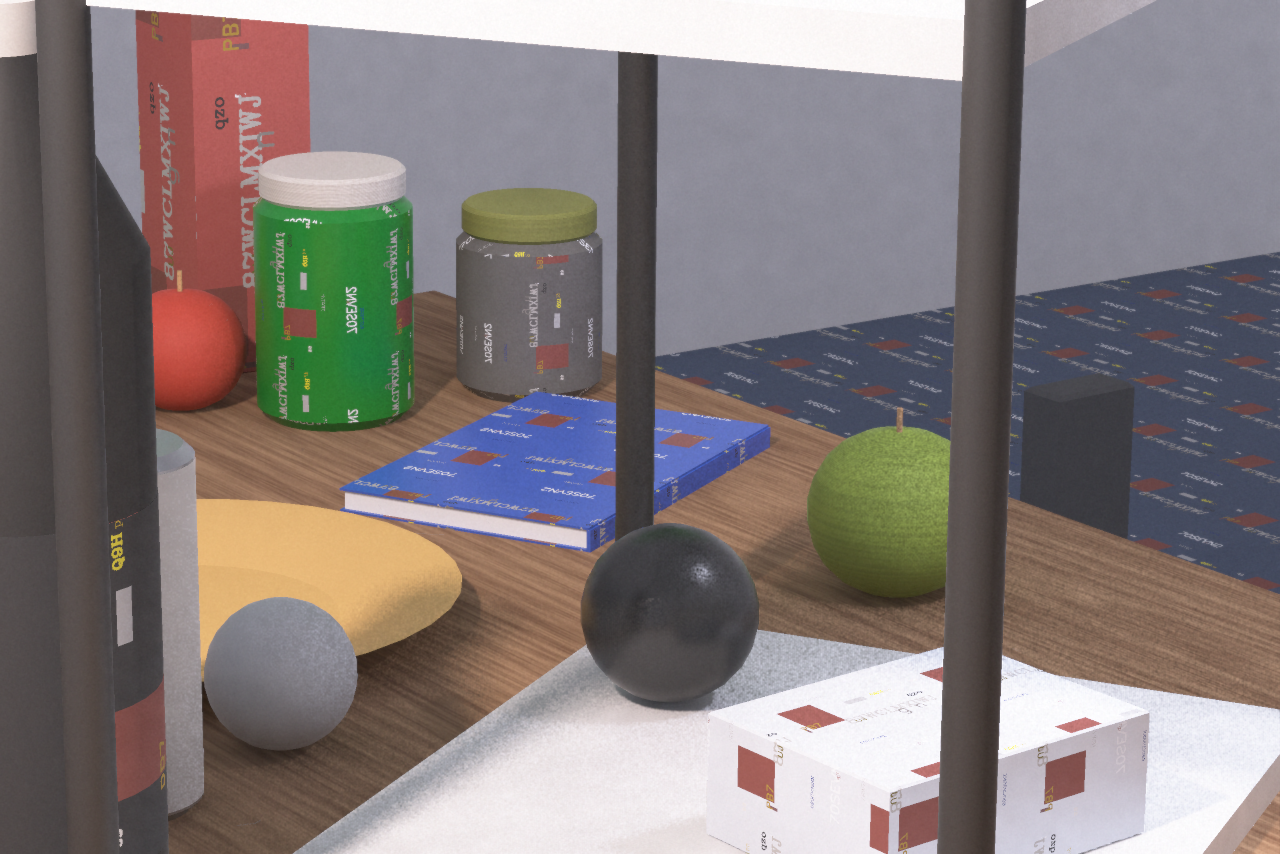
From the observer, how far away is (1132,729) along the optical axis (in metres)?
1.213

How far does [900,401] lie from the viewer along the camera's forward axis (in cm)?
493.9

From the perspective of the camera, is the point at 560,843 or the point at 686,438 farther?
the point at 686,438

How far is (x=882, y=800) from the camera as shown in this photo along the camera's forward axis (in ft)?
3.767

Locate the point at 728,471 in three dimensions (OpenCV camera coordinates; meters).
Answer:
(0.042, 0.021, 1.692)

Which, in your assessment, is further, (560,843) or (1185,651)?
(1185,651)

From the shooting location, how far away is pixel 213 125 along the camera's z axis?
1.812 m

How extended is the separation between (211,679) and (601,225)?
147.69 inches

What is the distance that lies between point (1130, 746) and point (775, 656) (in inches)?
8.54

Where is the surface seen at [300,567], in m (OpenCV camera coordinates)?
(-0.144, 0.060, 1.529)

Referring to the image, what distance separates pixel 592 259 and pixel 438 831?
61.3 centimetres

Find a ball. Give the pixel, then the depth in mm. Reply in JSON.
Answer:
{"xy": [669, 612], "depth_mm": 1311}

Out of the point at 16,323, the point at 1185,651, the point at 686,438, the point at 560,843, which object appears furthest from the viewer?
the point at 686,438

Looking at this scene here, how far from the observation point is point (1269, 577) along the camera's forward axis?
4.213 metres

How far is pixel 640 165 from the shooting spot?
4.567 feet

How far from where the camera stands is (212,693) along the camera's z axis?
52.09 inches

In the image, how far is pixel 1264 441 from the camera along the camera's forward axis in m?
4.763

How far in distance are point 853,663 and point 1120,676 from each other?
113 mm
